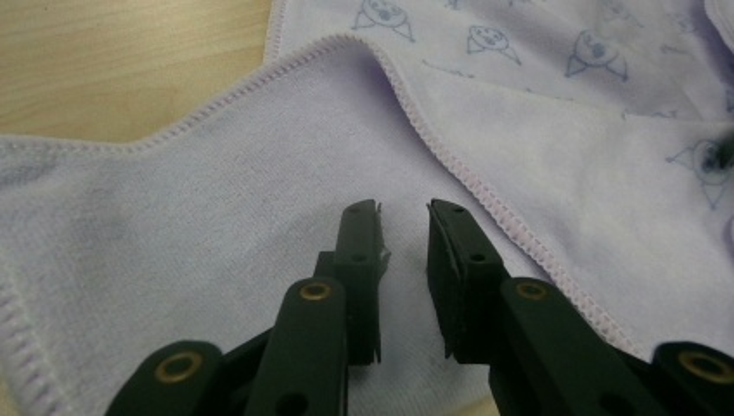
Between pixel (203, 156) and the stitched hem at (483, 196), the one that lies farther from the camera is the stitched hem at (483, 196).
Comparing pixel (300, 229) and pixel (499, 295), the more distant object is pixel (300, 229).
The 3D distance between pixel (158, 345) and the stitched hem at (483, 196) comes to 4.0 in.
Pixel (141, 189) has a depth from the camera of 3.8 in.
In this image, the depth of pixel (158, 345) is roughly 3.2 in.
Pixel (279, 245) is at a depth of 3.8 in.
From where the picture was taken, pixel (546, 222) is about 5.3 in away.
